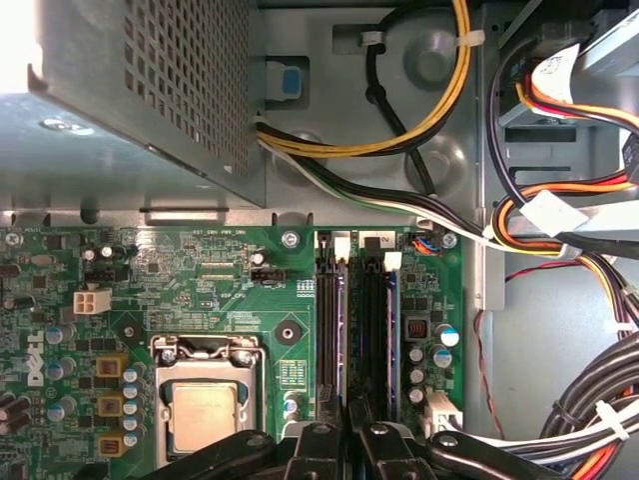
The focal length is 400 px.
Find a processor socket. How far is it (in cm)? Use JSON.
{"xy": [210, 399], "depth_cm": 17.9}
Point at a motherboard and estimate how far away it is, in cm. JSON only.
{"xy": [154, 342], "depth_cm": 18.2}
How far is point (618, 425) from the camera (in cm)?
12.4
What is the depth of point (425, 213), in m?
0.176
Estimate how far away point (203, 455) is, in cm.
8.7
